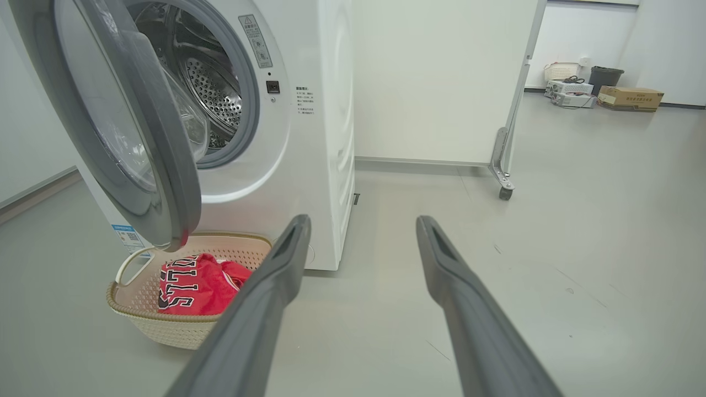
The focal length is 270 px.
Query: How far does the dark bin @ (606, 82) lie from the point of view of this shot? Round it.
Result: 230 cm
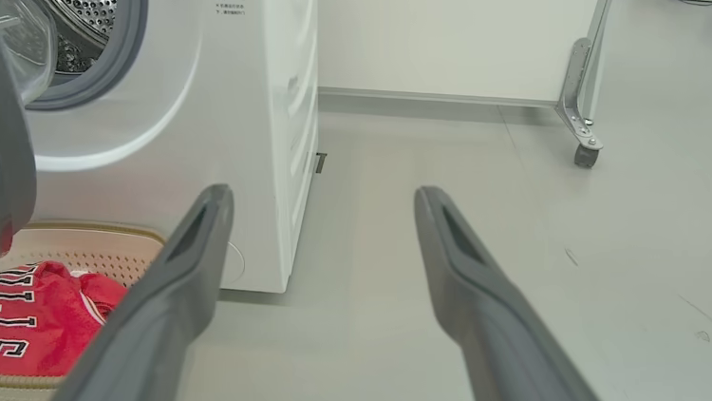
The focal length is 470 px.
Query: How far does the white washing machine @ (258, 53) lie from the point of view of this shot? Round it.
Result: 46 cm
